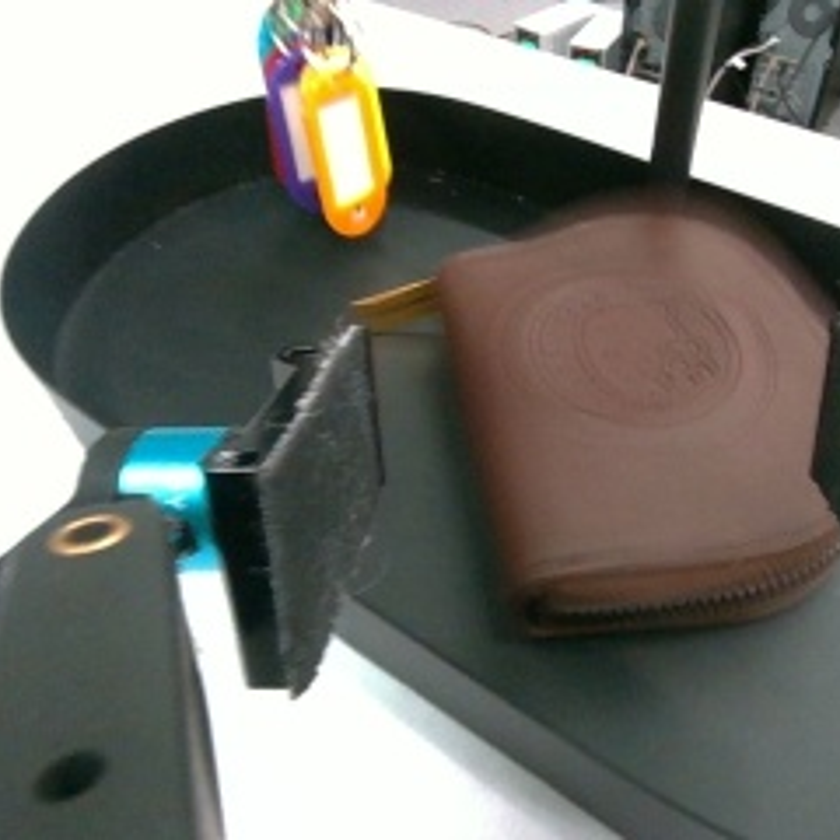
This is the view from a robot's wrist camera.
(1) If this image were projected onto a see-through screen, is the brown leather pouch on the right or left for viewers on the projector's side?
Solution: right
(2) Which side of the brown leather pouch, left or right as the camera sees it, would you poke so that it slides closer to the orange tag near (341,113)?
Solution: right
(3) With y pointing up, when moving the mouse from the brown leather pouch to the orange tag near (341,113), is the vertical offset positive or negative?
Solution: positive
